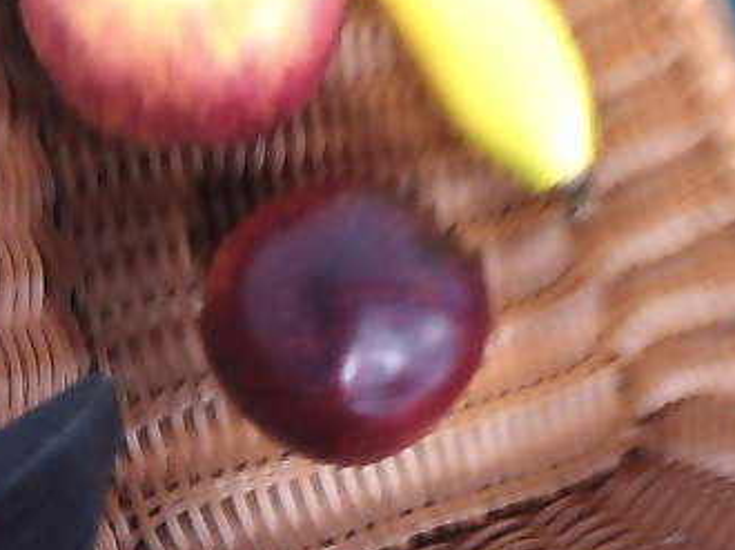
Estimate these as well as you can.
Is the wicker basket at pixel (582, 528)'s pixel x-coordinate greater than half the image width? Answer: Yes.
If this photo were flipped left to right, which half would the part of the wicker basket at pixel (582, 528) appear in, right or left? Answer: Left.
